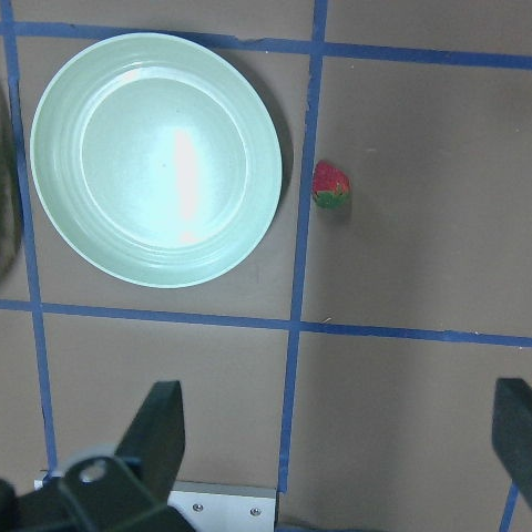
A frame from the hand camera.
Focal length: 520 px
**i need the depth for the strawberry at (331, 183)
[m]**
0.402 metres

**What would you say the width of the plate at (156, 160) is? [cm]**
19.5 centimetres

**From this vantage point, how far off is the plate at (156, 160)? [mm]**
420 millimetres

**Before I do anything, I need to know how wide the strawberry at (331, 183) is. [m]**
0.030 metres

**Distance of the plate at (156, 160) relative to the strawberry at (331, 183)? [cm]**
14.4 centimetres

